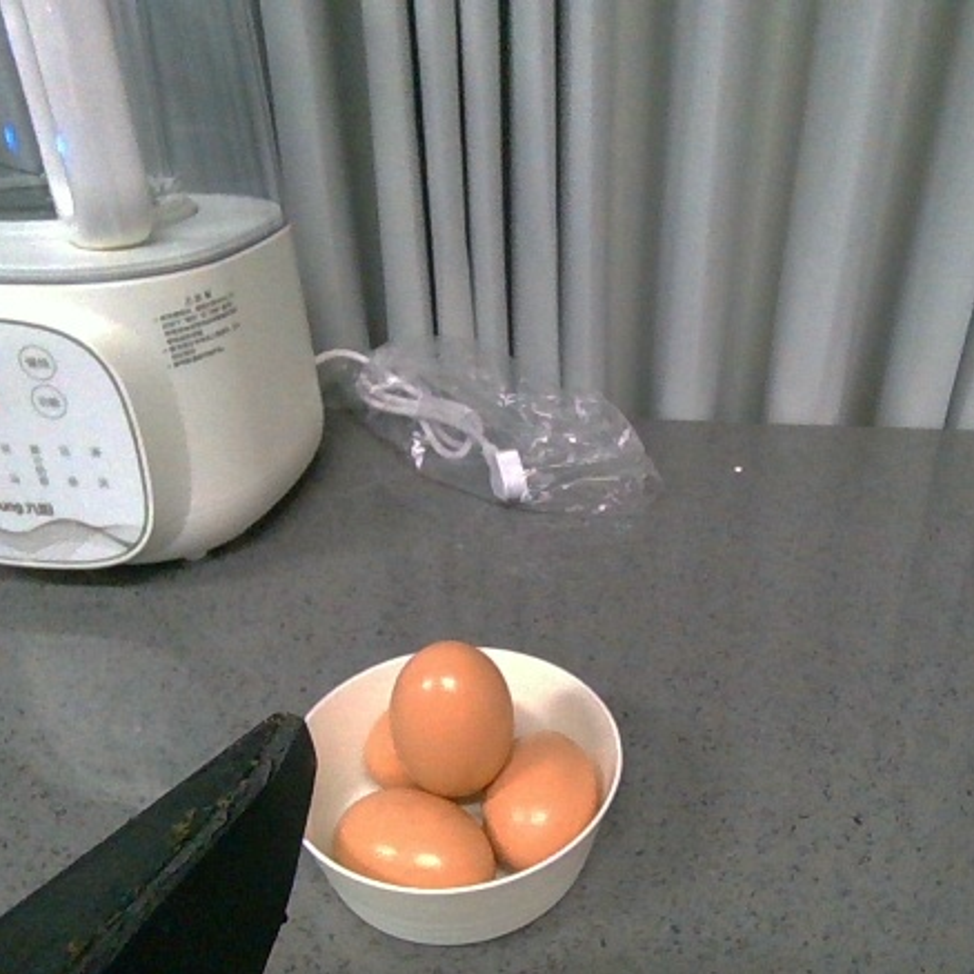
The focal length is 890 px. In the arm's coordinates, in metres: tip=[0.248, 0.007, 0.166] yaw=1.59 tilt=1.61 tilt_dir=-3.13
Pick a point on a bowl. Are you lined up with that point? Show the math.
Bowl: at (541, 892)
Where the gripper would land if it went straight down: below the picture
Error right in the picture ≈ -0.025 m
Error up in the picture ≈ 0.122 m
Picture right, in the arm's axes = (cos(yaw), sin(yaw)) = (cos(1.59), sin(1.59)) = (-0.019, 1.000)
Picture up, in the arm's axes = (-sin(yaw), cos(yaw)) = (-1.000, -0.019)
Move = error right × picture right + error up × picture up = -0.025 × (-0.019, 1.000) + 0.122 × (-1.000, -0.019) = (-0.122, -0.027) m
New position = tip + move = (0.248, 0.007) + (-0.122, -0.027) = (0.126, -0.020) m
Distance to move = √((-0.122)² + (-0.027)²) = 0.125 m
Lined up (within 0.02 m)? 0.125 ≥ 0.02, so no
